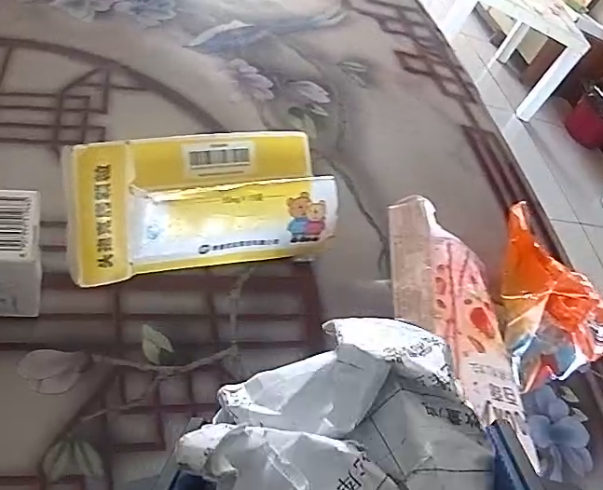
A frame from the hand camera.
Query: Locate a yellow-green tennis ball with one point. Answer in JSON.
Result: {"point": null}
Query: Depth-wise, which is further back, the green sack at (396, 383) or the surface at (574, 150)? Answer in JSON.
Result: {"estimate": null}
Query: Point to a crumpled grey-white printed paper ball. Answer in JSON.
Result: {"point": [349, 485]}
